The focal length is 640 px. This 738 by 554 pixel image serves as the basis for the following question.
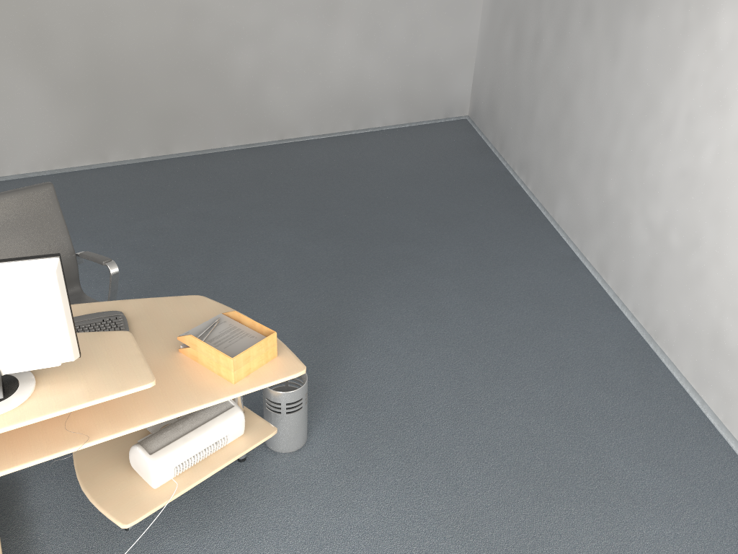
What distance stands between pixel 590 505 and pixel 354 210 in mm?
3326

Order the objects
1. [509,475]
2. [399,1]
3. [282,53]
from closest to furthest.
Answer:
[509,475], [282,53], [399,1]

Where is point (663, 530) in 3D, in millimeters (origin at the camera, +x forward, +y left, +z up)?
(2759, -1271, -1094)

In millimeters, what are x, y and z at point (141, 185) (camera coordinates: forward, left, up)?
(5810, 2067, 835)

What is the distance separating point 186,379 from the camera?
234 centimetres

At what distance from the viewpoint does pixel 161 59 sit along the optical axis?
19.7 ft

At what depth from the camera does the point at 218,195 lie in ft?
18.7

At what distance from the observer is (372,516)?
9.00 feet

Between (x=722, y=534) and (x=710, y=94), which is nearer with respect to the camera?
(x=722, y=534)

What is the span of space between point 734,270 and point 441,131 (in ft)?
16.2

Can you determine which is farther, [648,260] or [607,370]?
[648,260]

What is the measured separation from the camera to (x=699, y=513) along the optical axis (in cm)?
285

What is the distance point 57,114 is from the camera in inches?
226

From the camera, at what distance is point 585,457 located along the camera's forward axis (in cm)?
311

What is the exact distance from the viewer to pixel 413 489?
9.46 ft

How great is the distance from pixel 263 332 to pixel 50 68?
4388 mm

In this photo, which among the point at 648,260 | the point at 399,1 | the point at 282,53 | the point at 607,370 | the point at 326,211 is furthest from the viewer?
the point at 399,1

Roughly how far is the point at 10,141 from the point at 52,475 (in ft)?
12.8

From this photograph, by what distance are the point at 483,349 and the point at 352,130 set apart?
14.2ft

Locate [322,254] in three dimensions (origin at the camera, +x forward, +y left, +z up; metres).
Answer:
(4.81, 0.35, 0.17)

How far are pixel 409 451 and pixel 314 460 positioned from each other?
18.1 inches

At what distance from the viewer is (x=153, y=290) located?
13.9 feet

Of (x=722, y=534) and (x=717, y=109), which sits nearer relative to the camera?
(x=722, y=534)
